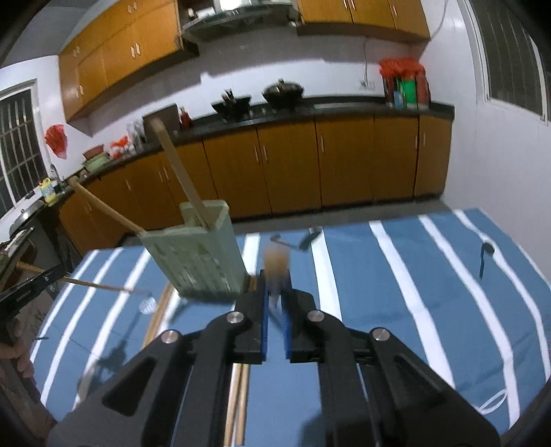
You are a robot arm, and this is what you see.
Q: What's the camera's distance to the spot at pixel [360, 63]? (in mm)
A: 1376 mm.
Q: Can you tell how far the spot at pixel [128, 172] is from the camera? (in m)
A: 1.418 m.
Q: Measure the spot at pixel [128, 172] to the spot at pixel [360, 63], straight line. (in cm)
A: 222.2 cm.
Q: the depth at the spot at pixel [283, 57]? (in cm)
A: 140.5 cm.
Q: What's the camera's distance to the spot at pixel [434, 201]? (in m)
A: 1.493 m.
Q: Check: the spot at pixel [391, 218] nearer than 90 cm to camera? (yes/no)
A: No.
